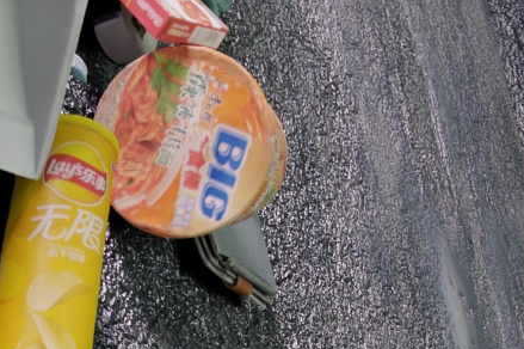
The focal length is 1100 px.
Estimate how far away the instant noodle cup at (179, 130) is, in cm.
89.5
